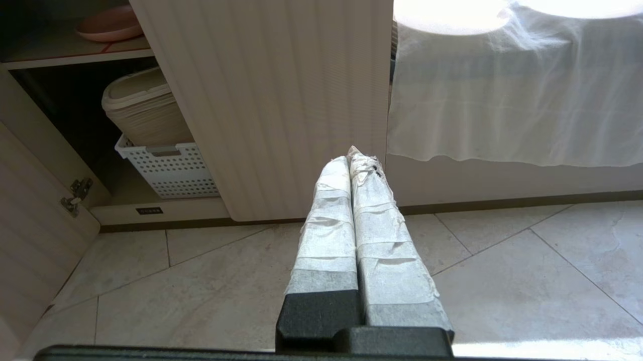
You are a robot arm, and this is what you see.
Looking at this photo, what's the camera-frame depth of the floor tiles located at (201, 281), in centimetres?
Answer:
Depth: 82.1 centimetres.
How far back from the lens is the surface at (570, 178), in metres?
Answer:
The camera is 0.789 metres from the surface at (570, 178).
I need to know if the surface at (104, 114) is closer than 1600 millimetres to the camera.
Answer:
Yes
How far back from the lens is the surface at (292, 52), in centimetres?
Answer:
That's 55.4 centimetres.
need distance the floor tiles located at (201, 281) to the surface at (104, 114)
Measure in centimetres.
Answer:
74.3 centimetres
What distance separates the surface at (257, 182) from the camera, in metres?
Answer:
Maybe 0.778 metres.
